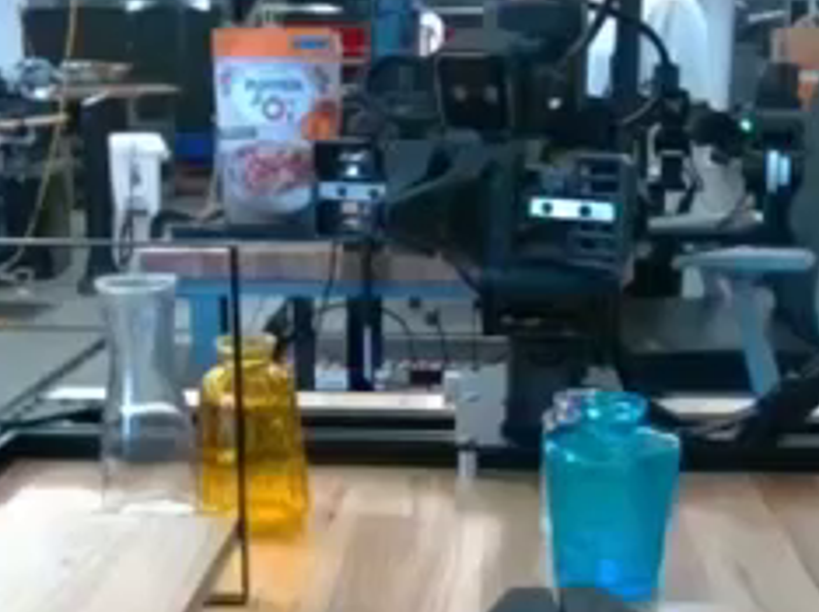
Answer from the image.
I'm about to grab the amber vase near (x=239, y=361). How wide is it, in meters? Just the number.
0.054
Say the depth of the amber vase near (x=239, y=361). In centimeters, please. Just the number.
64.1
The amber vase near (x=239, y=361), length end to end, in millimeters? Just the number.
114
